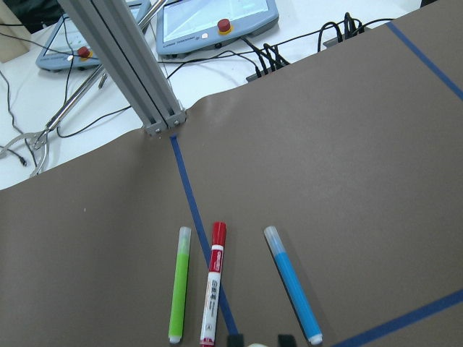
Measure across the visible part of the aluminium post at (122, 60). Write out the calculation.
Actual span ~ 6.4 cm
Edges: (107, 71), (147, 44)
Span in the image = sqrt((147 - 107)**2 + (71 - 44)**2) = 48 px
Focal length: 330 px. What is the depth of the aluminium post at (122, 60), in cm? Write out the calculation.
Distance from the camera = focal length * actual span / span in the image = 330 * 6.4 / 48 = 44.0 cm
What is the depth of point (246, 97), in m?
0.55
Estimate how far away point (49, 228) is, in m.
0.51
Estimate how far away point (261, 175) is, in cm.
46.7
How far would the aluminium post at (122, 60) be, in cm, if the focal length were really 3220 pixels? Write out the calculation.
Distance from the camera = focal length * actual span / span in the image = 3220 * 6.4 / 48 = 429.3 cm
